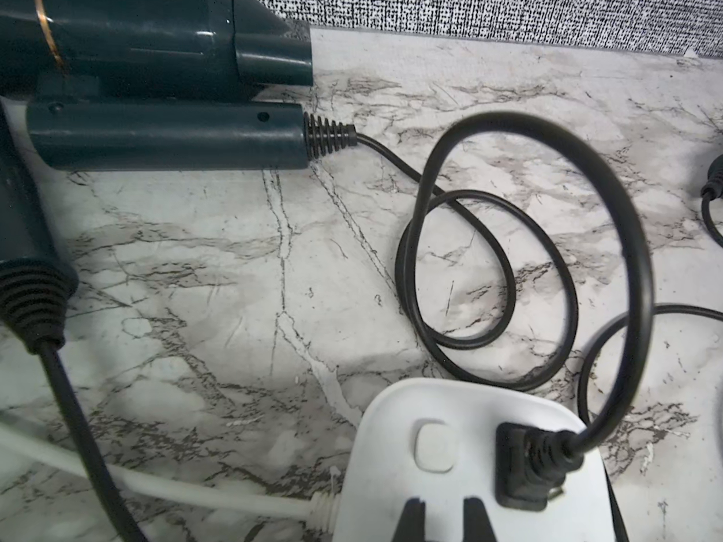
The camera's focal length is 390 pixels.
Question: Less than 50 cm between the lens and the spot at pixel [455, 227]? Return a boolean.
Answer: true

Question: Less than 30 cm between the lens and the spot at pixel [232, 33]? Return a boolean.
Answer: true

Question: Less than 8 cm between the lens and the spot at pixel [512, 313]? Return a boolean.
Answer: false

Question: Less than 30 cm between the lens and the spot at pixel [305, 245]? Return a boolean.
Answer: true

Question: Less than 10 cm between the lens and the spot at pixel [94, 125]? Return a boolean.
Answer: false

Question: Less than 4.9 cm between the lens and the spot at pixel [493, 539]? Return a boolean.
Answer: false

